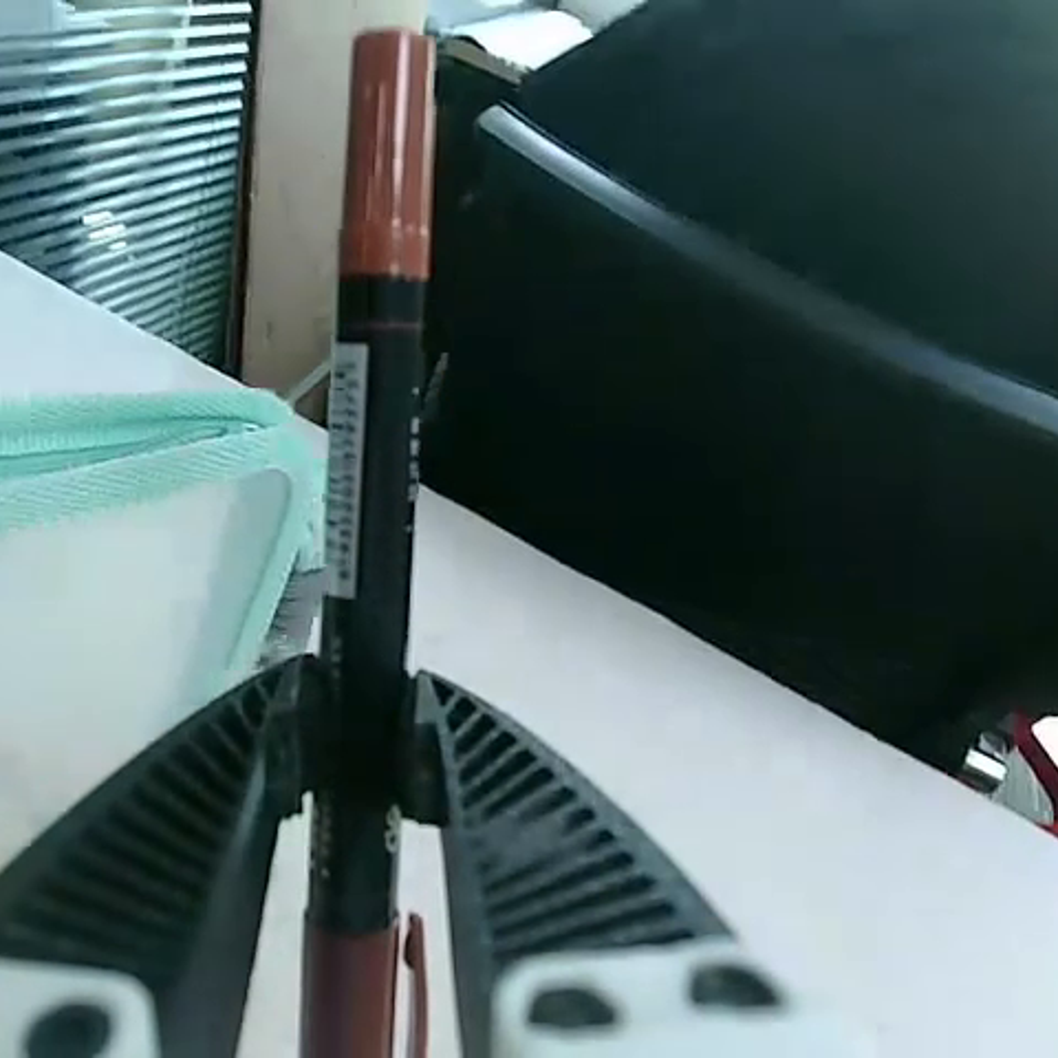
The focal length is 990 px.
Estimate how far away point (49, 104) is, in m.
0.98
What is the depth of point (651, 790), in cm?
44.5
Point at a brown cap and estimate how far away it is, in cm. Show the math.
Position in the image: (386, 232)
Endpoints: (349, 151), (433, 155)
Size in pixels = sqrt((433 - 349)^2 + (155 - 151)^2) = 84 px
Real size: about 1.1 cm
Distance from the camera = focal length * real size / size in pixels = 990 * 1.1 / 84 = 13.0 cm
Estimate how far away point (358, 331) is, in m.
0.13
